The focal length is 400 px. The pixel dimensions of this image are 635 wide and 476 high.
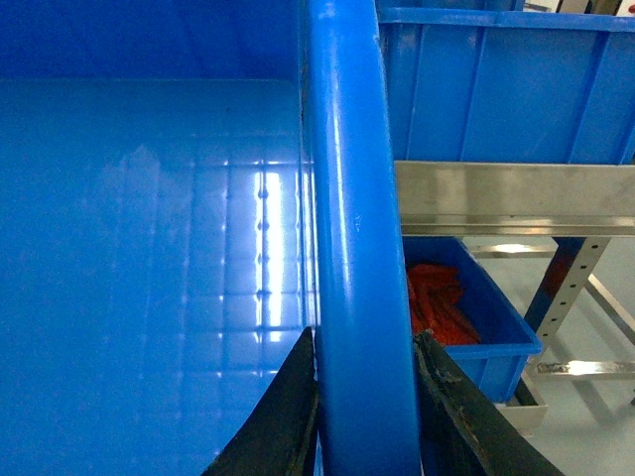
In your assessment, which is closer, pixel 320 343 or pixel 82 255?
pixel 320 343

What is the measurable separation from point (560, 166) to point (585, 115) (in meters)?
0.062

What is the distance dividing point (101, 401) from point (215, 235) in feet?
0.357

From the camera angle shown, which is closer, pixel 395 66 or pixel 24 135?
pixel 24 135

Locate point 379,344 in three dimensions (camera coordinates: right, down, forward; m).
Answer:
(0.010, 0.019, 0.076)

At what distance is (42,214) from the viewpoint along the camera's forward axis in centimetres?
24.2

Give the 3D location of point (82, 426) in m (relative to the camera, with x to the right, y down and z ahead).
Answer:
(-0.127, 0.095, 0.206)

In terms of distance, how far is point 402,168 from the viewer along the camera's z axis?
480 millimetres

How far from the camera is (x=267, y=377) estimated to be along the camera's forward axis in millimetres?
215

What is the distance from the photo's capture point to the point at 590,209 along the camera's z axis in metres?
0.512

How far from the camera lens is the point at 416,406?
0.244ft

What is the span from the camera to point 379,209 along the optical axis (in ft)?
0.273

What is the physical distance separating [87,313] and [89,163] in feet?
0.317

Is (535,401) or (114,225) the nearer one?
(114,225)

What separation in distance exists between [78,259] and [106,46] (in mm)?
130

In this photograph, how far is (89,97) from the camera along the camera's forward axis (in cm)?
26.3

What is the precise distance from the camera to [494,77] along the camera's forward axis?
429 mm

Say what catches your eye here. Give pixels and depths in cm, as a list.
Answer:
- steel rail (516, 197): 50.1 cm
